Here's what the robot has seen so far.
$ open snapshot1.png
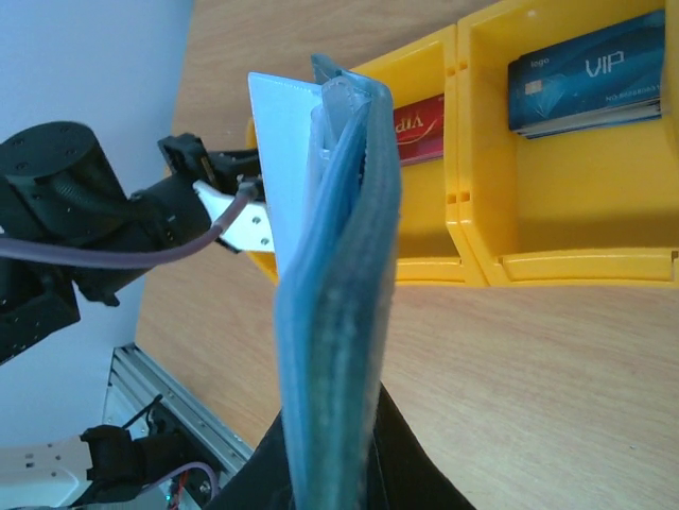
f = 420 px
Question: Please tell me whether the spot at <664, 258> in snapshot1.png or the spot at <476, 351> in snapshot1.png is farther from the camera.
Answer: The spot at <476, 351> in snapshot1.png

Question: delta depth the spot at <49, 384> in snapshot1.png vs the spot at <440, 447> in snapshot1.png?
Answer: 41.1cm

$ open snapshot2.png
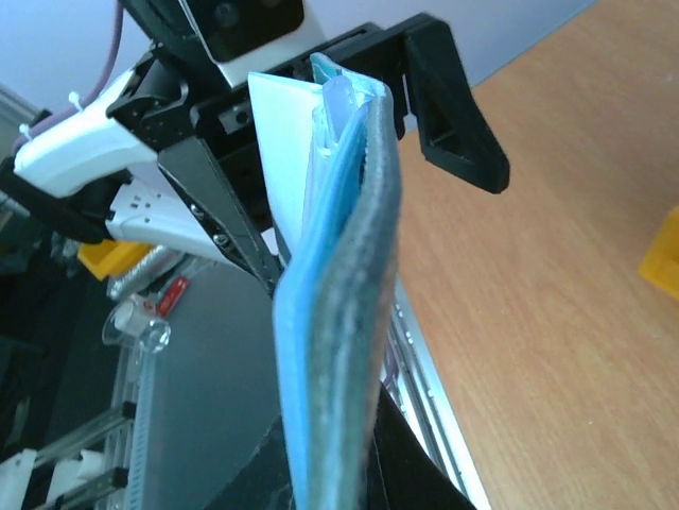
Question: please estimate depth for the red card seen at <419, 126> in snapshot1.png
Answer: 36.9cm

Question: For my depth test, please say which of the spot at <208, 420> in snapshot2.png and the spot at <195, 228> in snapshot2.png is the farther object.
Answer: The spot at <208, 420> in snapshot2.png

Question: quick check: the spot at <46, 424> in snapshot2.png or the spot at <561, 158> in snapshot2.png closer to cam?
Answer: The spot at <561, 158> in snapshot2.png

